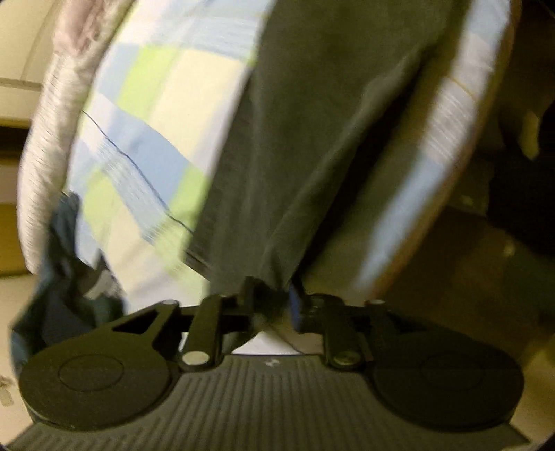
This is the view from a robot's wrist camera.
### Point to a checked bedspread. If something is missing from the image, reply 'None'.
[145, 115]

### Find the depth of pixel [183, 140]. Report lengths in m.
0.305 meters

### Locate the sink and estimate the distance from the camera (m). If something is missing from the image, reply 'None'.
None

